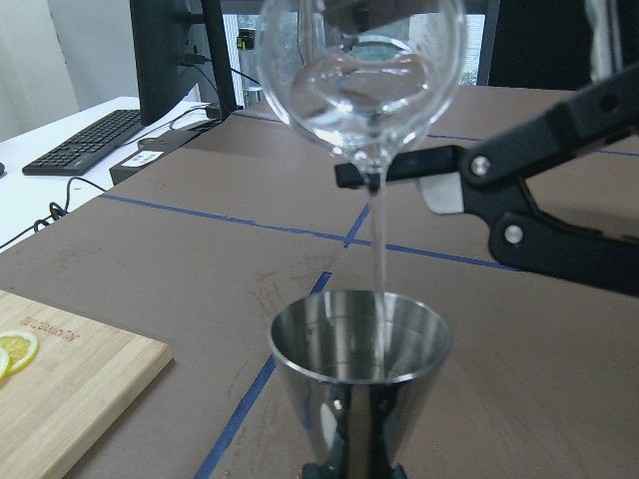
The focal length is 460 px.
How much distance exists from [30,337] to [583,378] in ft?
1.57

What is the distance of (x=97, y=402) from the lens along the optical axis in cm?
35.5

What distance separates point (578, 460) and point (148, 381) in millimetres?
331

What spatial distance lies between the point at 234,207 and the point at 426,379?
0.57 m

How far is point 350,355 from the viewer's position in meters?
0.14

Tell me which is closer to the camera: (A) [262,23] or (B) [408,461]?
(A) [262,23]

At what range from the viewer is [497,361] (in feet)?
1.31

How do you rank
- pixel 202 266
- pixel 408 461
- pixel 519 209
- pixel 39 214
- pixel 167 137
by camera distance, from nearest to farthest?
pixel 519 209 < pixel 408 461 < pixel 202 266 < pixel 39 214 < pixel 167 137

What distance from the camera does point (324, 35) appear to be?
0.443ft

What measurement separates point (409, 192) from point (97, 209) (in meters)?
0.45

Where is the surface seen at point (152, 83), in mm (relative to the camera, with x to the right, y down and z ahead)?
(-310, -293, 857)

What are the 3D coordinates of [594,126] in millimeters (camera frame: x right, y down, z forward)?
(63, -27, 107)

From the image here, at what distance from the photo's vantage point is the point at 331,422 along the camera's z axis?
4.38 inches

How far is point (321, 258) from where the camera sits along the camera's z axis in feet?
1.78

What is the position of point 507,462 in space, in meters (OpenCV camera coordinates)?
(0.130, 0.153, 0.320)

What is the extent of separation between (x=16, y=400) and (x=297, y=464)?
8.83 inches

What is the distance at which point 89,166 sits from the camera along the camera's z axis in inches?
41.32

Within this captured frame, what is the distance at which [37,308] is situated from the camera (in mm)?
454

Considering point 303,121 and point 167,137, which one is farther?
point 167,137

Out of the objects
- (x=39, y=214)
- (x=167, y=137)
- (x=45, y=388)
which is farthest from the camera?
(x=167, y=137)

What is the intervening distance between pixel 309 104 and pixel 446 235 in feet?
1.56

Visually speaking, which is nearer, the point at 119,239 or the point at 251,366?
the point at 251,366

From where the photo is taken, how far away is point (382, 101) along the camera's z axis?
5.07 inches
